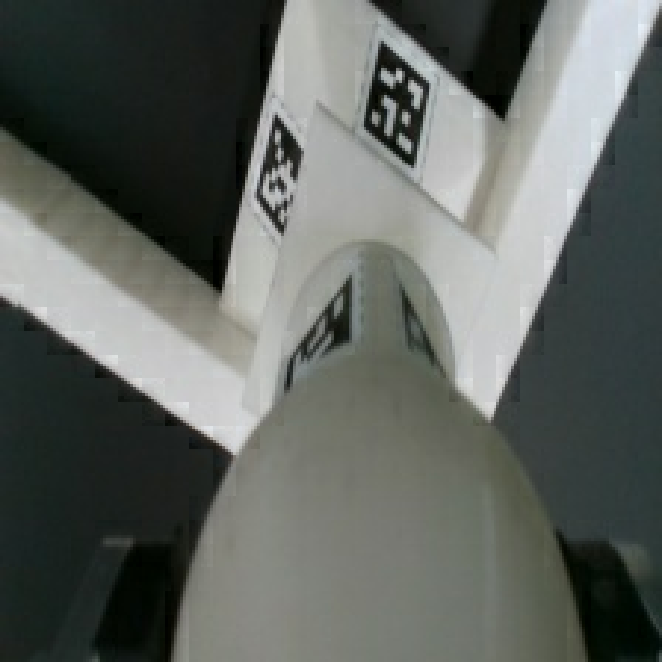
Prompt: What is the depth value of pixel (356, 190)?
(A) 126 millimeters
(B) 64 millimeters
(C) 248 millimeters
(D) 487 millimeters
Response: (A)

Prompt: Judging from the image, how far is pixel (636, 521) from pixel (161, 267)?
(A) 233 millimeters
(B) 157 millimeters
Response: (A)

Prompt: Give me the range from the camera to pixel (636, 521).
(A) 231 millimeters
(B) 152 millimeters
(C) 351 millimeters
Response: (A)

Prompt: quick q: pixel (164, 110) under 150 millimeters from the cam?
(A) No
(B) Yes
Response: (A)

Prompt: What's the range from the camera to pixel (84, 294)?
(A) 93 millimeters
(B) 51 millimeters
(C) 169 millimeters
Response: (C)

Prompt: What's the camera depth reading for pixel (161, 267)?
(A) 94 millimeters
(B) 188 millimeters
Response: (B)

